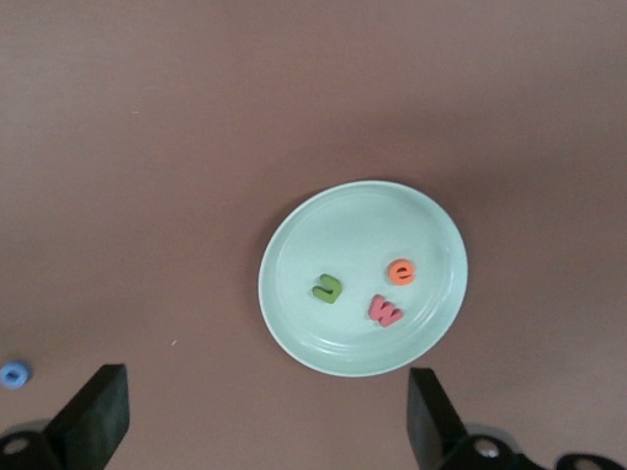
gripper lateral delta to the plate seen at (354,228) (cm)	right by 6.1
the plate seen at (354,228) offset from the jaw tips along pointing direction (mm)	285
